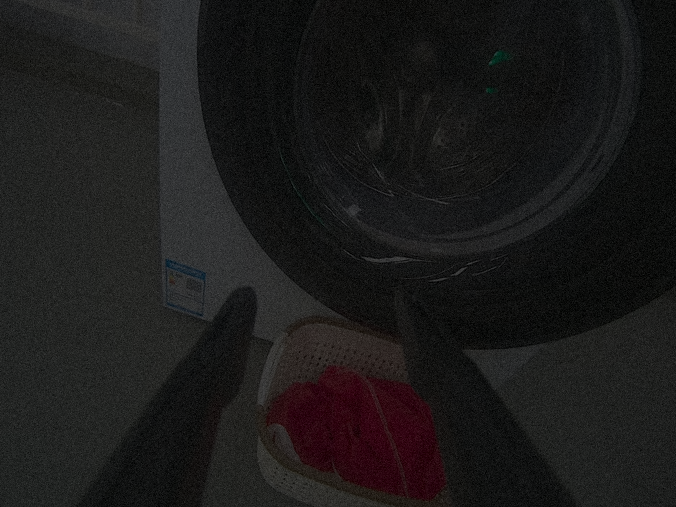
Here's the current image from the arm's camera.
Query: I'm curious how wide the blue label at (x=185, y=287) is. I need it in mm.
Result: 72 mm
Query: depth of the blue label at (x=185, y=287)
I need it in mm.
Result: 597 mm
